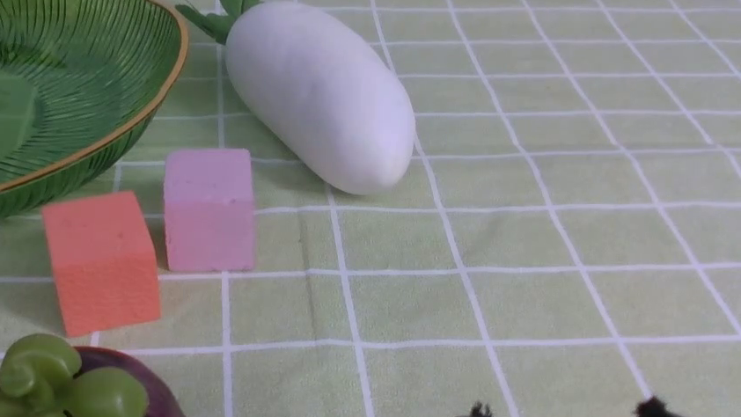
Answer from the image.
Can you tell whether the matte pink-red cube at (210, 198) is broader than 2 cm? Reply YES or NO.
YES.

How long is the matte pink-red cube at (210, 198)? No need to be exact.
5 cm.

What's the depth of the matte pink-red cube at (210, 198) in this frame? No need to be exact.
29 cm.

